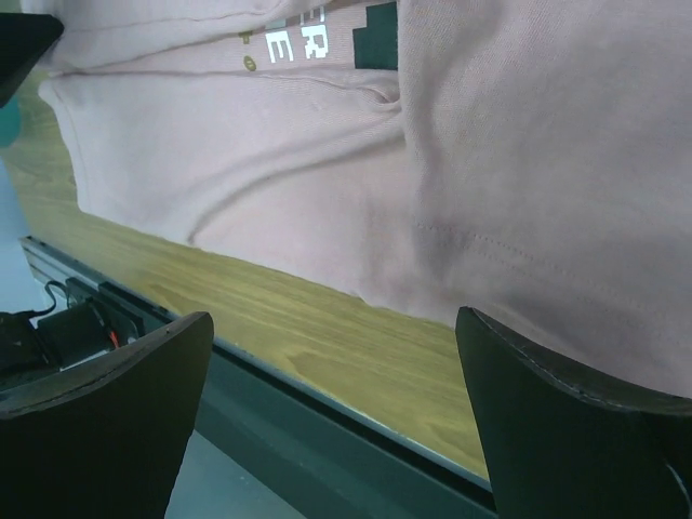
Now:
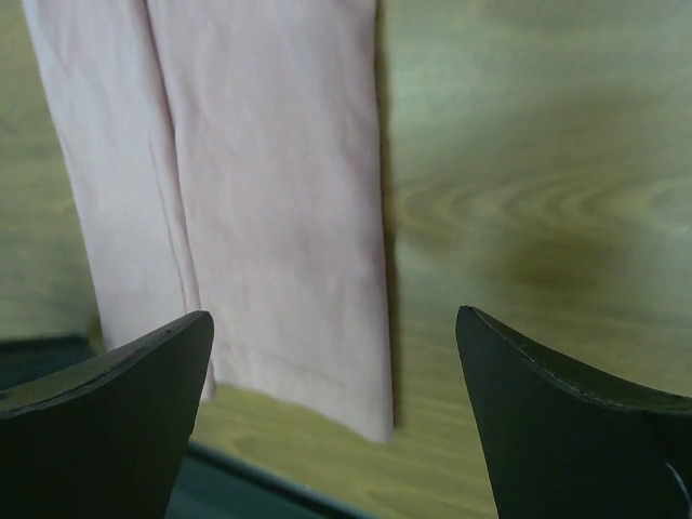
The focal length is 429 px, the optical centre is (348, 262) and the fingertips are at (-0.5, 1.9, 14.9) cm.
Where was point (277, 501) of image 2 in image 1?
[331, 423]
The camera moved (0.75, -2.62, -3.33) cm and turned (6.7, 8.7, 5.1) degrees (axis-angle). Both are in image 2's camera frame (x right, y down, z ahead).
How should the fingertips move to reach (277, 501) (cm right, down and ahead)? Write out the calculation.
In image 1: (331, 423)
Lens distortion: small, but the shift is too small to rely on once the turn is undone
Depth by eye: about 29.7 cm
Right of the camera: about -5.0 cm
Down from the camera: about 16.7 cm
Offset = (right, down, depth) - fingertips = (-5.0, 16.7, 29.7) - (-0.5, 1.9, 14.9) = (-4.5, 14.8, 14.8) cm
If I closed now, would that point be between the fingertips? no
